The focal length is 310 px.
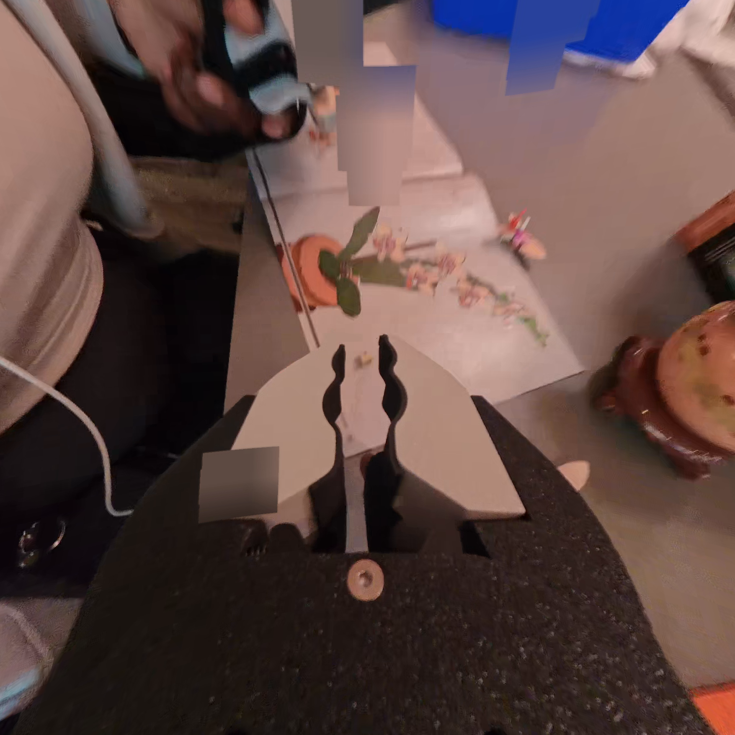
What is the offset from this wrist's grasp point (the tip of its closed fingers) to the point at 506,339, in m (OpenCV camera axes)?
(0.098, -0.009, 0.072)

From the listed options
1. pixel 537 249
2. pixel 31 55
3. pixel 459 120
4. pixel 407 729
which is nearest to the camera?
pixel 407 729

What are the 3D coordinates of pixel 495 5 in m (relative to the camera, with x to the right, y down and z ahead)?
(0.142, -0.402, 0.342)

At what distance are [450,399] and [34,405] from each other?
9.72 inches

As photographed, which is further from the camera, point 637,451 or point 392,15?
point 392,15

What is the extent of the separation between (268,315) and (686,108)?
0.567 meters

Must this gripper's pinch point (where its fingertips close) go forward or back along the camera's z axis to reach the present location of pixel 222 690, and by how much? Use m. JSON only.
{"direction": "back", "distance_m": 0.104}

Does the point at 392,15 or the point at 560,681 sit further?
the point at 392,15

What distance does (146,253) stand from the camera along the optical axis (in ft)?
0.980

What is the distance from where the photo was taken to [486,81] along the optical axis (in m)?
0.335

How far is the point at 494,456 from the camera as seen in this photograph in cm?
7.5

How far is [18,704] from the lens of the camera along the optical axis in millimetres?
160

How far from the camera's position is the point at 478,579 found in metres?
0.049

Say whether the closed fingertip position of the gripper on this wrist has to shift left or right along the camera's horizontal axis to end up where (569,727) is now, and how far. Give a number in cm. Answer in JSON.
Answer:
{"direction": "right", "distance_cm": 2.5}

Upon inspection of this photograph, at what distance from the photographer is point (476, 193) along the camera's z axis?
265 mm

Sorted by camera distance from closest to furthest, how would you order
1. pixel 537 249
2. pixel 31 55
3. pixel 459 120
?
pixel 31 55 < pixel 537 249 < pixel 459 120

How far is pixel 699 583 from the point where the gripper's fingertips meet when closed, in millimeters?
229

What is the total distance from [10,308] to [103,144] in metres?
0.149

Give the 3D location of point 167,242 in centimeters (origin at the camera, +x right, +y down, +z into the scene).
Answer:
(-20.1, -12.6, 31.0)

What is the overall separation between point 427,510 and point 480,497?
0.039 ft

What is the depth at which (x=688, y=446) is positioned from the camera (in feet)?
0.575

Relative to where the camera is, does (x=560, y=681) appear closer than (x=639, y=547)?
Yes

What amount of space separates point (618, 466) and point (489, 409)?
0.541ft

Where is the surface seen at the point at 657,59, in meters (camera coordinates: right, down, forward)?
(0.392, -0.417, 0.417)

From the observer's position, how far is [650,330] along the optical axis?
0.237 metres

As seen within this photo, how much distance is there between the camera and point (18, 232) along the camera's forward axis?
14.0 cm

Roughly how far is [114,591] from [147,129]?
384 millimetres
